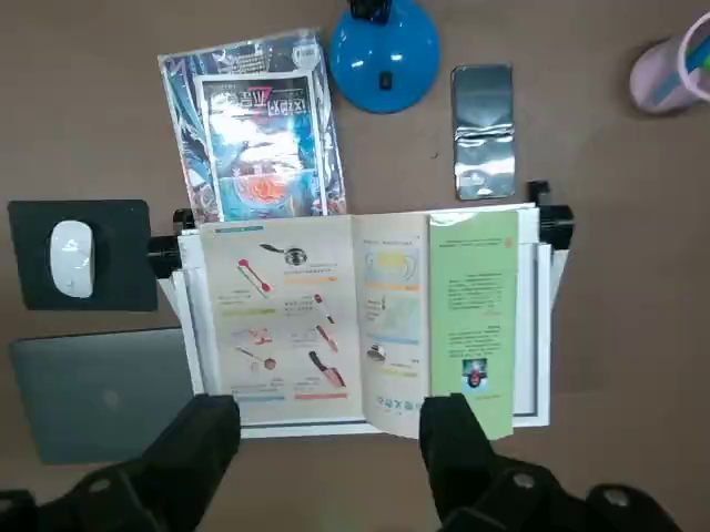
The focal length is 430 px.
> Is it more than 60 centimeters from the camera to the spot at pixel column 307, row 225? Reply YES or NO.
NO.
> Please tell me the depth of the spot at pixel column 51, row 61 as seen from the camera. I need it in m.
Around 0.568 meters.
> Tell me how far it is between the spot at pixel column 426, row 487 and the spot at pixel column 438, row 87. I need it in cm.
Around 58.7 centimeters.
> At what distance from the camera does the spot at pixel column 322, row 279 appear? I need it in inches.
Around 18.8 inches.
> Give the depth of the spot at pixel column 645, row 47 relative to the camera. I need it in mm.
Around 525 millimeters.
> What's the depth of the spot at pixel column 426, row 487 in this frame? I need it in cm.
Around 66.7 centimeters.
